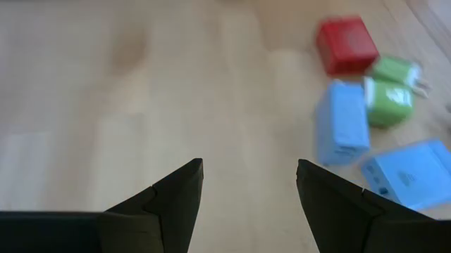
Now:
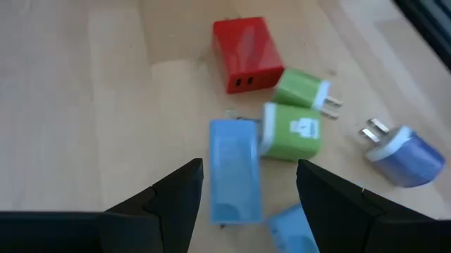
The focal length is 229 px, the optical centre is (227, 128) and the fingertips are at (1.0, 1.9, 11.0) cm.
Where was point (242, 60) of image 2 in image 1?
[344, 48]
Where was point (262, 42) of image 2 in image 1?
[361, 36]
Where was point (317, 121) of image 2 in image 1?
[410, 93]
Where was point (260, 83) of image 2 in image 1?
[356, 66]
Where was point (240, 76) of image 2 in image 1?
[342, 60]
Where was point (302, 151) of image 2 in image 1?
[396, 115]
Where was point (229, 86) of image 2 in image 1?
[332, 68]
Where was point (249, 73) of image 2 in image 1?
[349, 58]
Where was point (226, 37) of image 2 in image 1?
[331, 32]
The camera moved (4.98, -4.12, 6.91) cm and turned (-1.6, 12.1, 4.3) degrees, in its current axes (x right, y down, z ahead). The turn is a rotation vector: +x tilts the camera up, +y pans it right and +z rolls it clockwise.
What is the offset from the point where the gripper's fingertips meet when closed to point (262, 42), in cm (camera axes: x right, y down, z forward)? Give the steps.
Same point in image 1: (361, 36)
Lens distortion: small
Without the rotation = (361, 36) rotated by (1.6, -12.1, -4.3) degrees = (297, 30)
Disparity in x = 297 - 262 = 35 px
Pixels from centre = 297 - 227 = 70 px
Depth = (focal length * move right - pixels from centre * move ahead) / disparity = (229 * 4.98 - 70 * 6.91) / 35 = (1140.42 - 483.7) / 35 = 656.72 / 35 = 18.8 cm
Right of the camera = (x - centre x) * depth / focal length = (262 - 227) * 18.8 / 229 = 2.9 cm
Down from the camera = (y - centre y) * depth / focal length = (42 - 128) * 18.8 / 229 = -7.1 cm
From the fingertips = (right, down, depth) - fingertips = (2.9, -7.1, 18.8) - (1.0, 1.9, 11.0) = (1.9, -9.0, 7.8) cm
If I closed now, would that point be between the fingertips? no
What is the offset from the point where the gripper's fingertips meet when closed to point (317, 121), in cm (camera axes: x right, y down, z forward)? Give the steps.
Same point in image 1: (410, 93)
Lens distortion: small
Without the rotation = (410, 93) rotated by (1.6, -12.1, -4.3) degrees = (339, 81)
Disparity in y = 81 - 121 = -40 px
Pixels from centre = 81 - 128 = -47 px
Depth = (focal length * move down - pixels from centre * move ahead) / disparity = (229 * (-4.12) - (-47) * 6.91) / (-40) = (-943.48 - (-324.77)) / (-40) = -618.71 / (-40) = 15.5 cm
Right of the camera = (x - centre x) * depth / focal length = (317 - 227) * 15.5 / 229 = 6.1 cm
Down from the camera = (y - centre y) * depth / focal length = (121 - 128) * 15.5 / 229 = -0.5 cm
From the fingertips = (right, down, depth) - fingertips = (6.1, -0.5, 15.5) - (1.0, 1.9, 11.0) = (5.1, -2.4, 4.5) cm
If I closed now, would that point be between the fingertips? no
